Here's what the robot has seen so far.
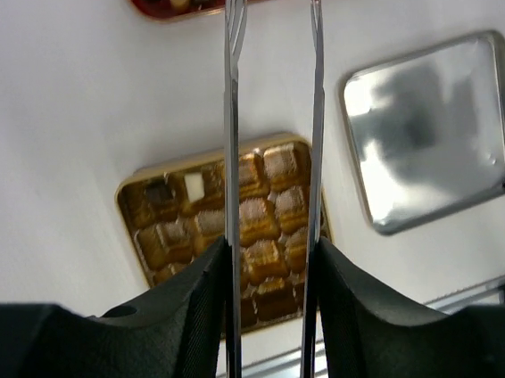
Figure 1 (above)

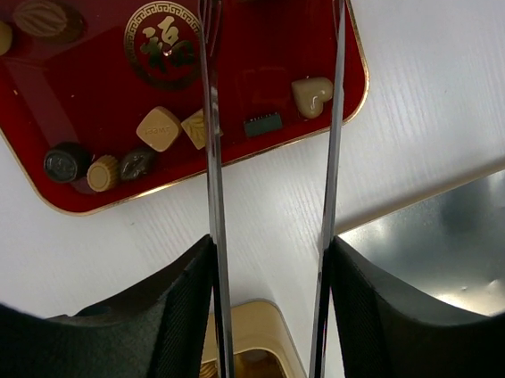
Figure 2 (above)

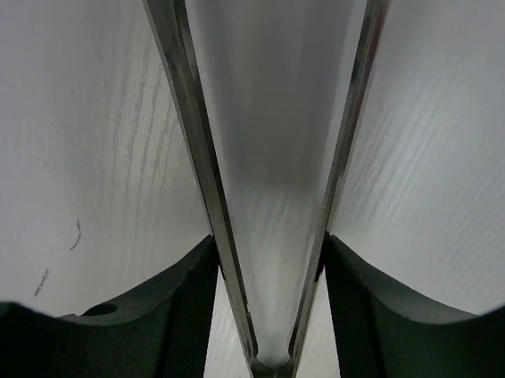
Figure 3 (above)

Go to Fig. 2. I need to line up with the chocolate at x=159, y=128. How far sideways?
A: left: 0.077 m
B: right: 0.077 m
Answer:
A
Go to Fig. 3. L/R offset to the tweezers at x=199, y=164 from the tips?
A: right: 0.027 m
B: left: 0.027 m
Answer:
B
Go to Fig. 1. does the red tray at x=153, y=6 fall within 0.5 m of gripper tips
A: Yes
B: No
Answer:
A
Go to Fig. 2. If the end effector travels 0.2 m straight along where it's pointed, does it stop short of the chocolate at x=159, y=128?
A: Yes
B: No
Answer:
B
